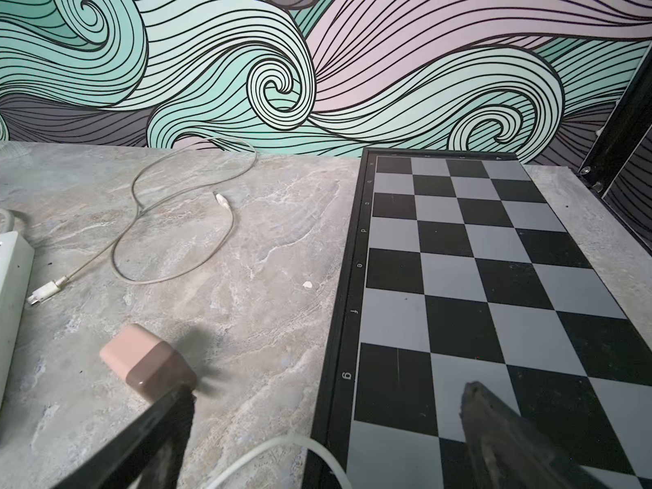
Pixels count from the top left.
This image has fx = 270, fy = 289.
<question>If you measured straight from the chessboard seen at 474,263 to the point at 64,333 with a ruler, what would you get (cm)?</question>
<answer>About 32.5 centimetres.</answer>
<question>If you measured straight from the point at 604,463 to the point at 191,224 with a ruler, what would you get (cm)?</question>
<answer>About 35.1 centimetres.</answer>
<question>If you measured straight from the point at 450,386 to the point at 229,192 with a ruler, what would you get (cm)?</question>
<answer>About 31.4 centimetres.</answer>
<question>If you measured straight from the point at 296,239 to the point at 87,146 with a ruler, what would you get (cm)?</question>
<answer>About 47.1 centimetres.</answer>
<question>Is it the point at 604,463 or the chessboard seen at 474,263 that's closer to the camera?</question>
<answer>The point at 604,463.</answer>
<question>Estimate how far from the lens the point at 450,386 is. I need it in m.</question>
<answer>About 0.145 metres.</answer>
